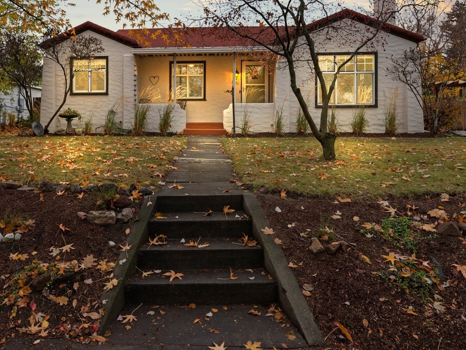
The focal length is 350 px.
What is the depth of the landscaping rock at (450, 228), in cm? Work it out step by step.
Opposite edges: (436, 229), (460, 232)
Actual size ≈ 25.0 cm
Size in the image = √((460 - 436)² + (232 - 229)²) = 24 px
Distance = focal length · actual size / size in the image = 350 · 25.0 / 24 = 364.6 cm
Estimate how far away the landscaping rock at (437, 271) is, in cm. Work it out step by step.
Opposite edges: (434, 258), (443, 281)
Actual size ≈ 21.9 cm
Size in the image = √((443 - 434)² + (281 - 258)²) = 25 px
Distance = focal length · actual size / size in the image = 350 · 21.9 / 25 = 306.6 cm
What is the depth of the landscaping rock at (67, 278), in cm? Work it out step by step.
Opposite edges: (53, 280), (81, 275)
Actual size ≈ 25.7 cm
Size in the image = √((81 - 53)² + (280 - 275)²) = 28 px
Distance = focal length · actual size / size in the image = 350 · 25.7 / 28 = 321.2 cm
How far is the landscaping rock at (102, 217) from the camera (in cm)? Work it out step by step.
Opposite edges: (87, 217), (115, 217)
Actual size ≈ 31.5 cm
Size in the image = 115 - 87 = 28 px
Distance = focal length · actual size / size in the image = 350 · 31.5 / 28 = 393.8 cm
